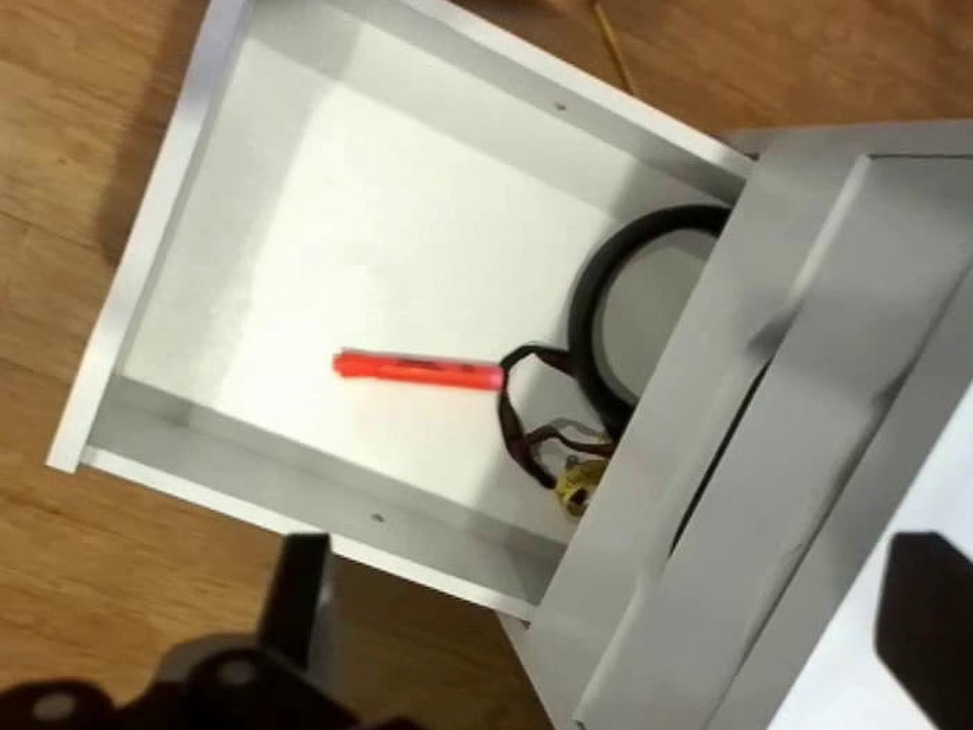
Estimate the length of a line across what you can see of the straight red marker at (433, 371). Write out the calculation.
Actual size ≈ 12.2 cm
Endpoints: (333, 361), (502, 379)
Size in the image = √((502 − 333)² + (379 − 361)²) = 170 px
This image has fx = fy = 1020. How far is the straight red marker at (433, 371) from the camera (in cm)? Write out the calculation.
Distance from the camera = focal length × actual size / size in the image = 1020 × 12.2 / 170 = 73.2 cm
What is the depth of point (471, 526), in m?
0.766
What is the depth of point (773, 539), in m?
0.444
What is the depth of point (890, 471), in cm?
37.1
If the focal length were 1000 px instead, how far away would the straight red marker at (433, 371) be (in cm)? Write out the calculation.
Distance from the camera = focal length × actual size / size in the image = 1000 × 12.2 / 170 = 71.8 cm
